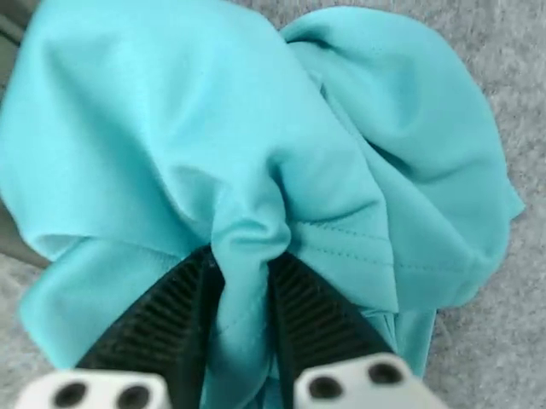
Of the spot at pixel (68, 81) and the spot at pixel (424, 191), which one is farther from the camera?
The more distant is the spot at pixel (424, 191).
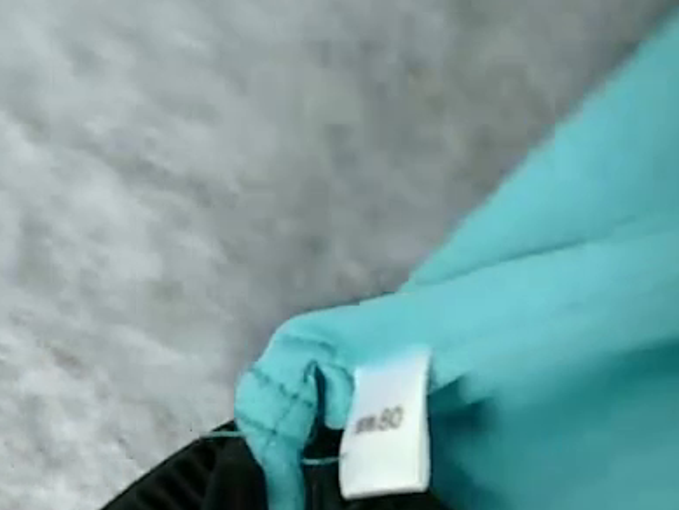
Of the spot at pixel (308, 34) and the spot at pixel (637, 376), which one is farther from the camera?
The more distant is the spot at pixel (637, 376).
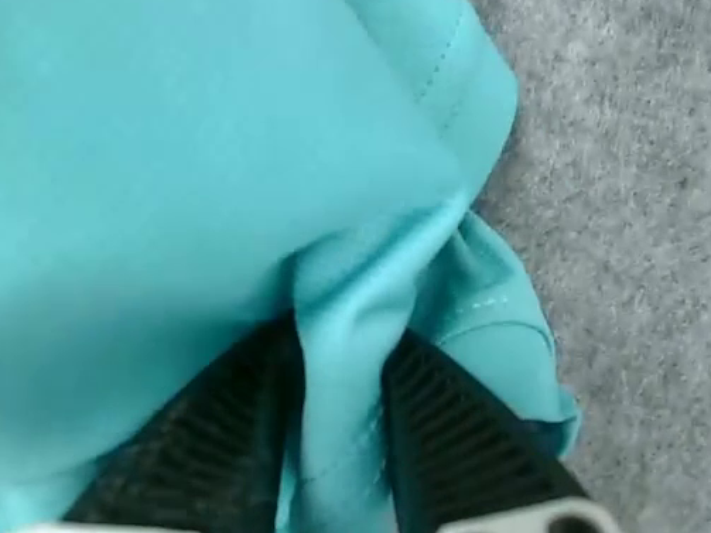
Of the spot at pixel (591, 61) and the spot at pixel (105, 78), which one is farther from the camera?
The more distant is the spot at pixel (591, 61).
